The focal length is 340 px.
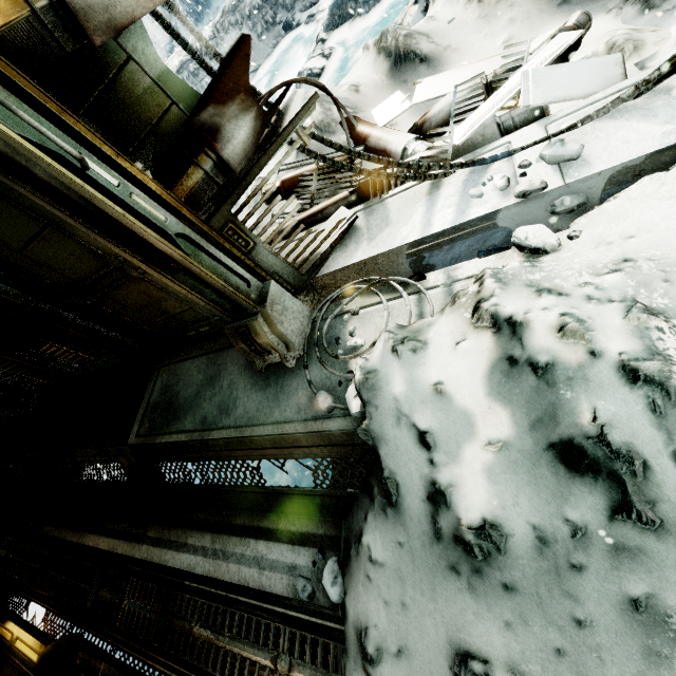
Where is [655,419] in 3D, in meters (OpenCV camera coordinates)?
(1.01, 0.26, 1.08)

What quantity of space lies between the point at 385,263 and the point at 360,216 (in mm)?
615

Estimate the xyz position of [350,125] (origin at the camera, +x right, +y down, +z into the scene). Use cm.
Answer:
(12, -216, 344)

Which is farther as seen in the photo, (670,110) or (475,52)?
(475,52)

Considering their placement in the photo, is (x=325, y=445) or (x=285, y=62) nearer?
(x=325, y=445)

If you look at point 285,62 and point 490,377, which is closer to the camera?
point 490,377

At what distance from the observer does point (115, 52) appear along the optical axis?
5.30 feet

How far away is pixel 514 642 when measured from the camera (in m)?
1.29

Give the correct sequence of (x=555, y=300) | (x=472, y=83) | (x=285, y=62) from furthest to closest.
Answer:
(x=285, y=62), (x=472, y=83), (x=555, y=300)

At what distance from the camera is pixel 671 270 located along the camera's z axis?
4.18 ft

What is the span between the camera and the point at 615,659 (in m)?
1.15

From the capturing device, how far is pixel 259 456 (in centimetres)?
231

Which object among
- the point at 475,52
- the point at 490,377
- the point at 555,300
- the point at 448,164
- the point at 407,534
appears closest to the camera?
the point at 555,300

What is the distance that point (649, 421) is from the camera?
3.56ft

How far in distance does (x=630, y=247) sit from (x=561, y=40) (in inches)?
68.7

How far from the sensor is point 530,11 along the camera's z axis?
321cm

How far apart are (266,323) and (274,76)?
1143cm

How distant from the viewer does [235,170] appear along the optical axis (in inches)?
78.2

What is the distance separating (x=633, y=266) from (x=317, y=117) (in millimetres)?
3681

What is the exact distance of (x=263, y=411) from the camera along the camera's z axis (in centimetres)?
231

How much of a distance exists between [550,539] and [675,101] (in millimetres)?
2114

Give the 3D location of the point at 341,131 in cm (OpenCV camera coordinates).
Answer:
(4, -230, 376)

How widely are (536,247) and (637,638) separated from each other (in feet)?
5.06
